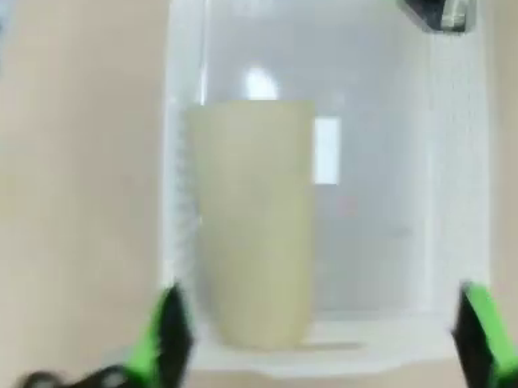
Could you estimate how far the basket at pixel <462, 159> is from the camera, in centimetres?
39.4
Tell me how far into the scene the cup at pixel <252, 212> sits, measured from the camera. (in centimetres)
27.7
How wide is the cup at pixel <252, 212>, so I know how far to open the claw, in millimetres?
71
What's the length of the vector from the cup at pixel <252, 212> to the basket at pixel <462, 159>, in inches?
7.8
